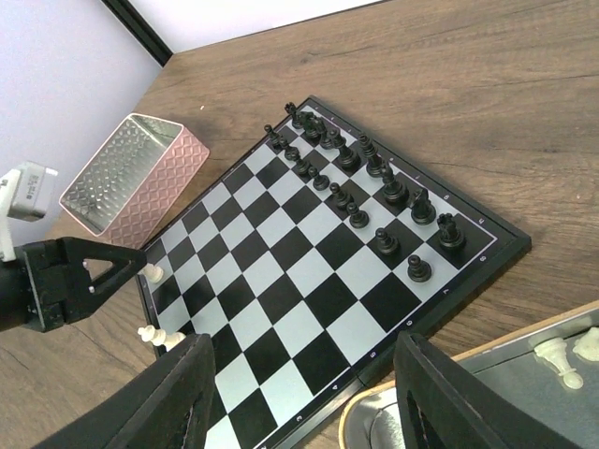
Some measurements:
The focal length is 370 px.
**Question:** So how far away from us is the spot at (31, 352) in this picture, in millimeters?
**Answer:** 452

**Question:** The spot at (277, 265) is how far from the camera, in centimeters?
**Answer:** 31.4

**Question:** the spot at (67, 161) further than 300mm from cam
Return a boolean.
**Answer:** True

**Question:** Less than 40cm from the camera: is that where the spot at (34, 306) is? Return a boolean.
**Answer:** True

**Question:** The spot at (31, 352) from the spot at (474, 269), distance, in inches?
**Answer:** 20.3

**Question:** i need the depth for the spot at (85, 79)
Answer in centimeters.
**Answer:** 68.5

